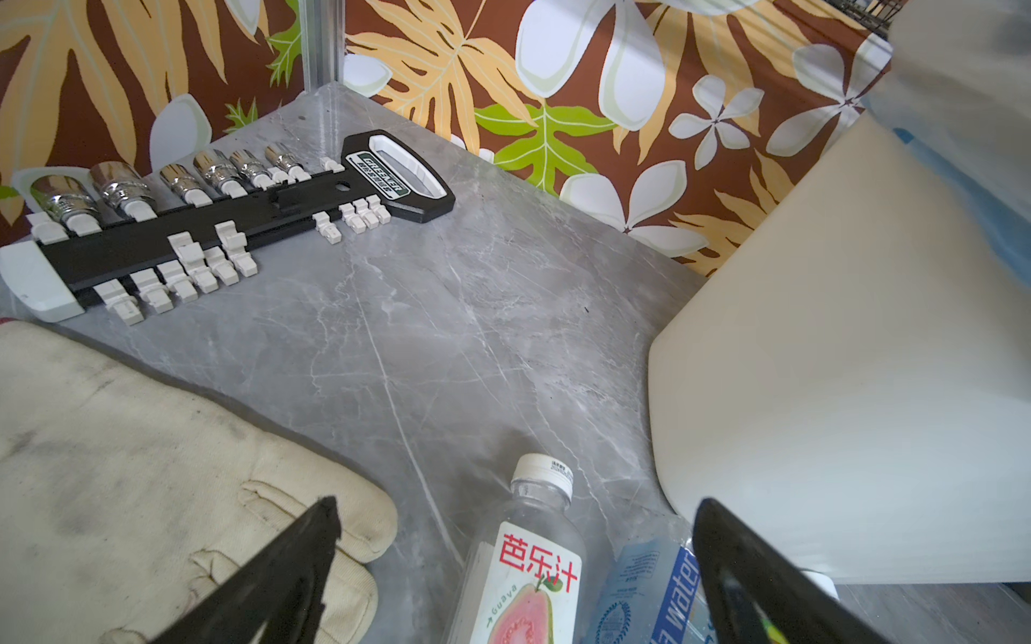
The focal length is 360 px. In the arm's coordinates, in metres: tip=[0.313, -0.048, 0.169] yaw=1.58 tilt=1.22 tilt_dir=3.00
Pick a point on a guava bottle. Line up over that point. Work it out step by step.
Guava bottle: pixel (528, 553)
Going straight down, the gripper lands at: (409, 594)
Gap right in the image: about 0.053 m
Gap up in the image: about 0.015 m
Image right, in the arm's axes = (cos(yaw), sin(yaw)) = (cos(1.58), sin(1.58)) = (-0.009, 1.000)
Image up, in the arm's axes = (-sin(yaw), cos(yaw)) = (-1.000, -0.009)
Move = gap right * image right + gap up * image up = 0.053 * (-0.009, 1.000) + 0.015 * (-1.000, -0.009) = (-0.015, 0.053) m
Target = tip + move = (0.313, -0.048) + (-0.015, 0.053) = (0.298, 0.005) m
Distance to move = sqrt((-0.015)^2 + 0.053^2) = 0.055 m
Lined up before moving (within 0.02 m)? 0.055 >= 0.02, so no
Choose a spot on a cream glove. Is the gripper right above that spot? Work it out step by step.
Cream glove: pixel (148, 490)
Going straight down, the gripper lands at: (409, 594)
Gap right in the image: about -0.137 m
Gap up in the image: about 0.033 m
Image right, in the arm's axes = (cos(yaw), sin(yaw)) = (cos(1.58), sin(1.58)) = (-0.009, 1.000)
Image up, in the arm's axes = (-sin(yaw), cos(yaw)) = (-1.000, -0.009)
Move = gap right * image right + gap up * image up = -0.137 * (-0.009, 1.000) + 0.033 * (-1.000, -0.009) = (-0.032, -0.137) m
Target = tip + move = (0.313, -0.048) + (-0.032, -0.137) = (0.281, -0.185) m
Distance to move = sqrt((-0.032)^2 + (-0.137)^2) = 0.141 m
Lined up (within 0.02 m)? 0.141 >= 0.02, so no
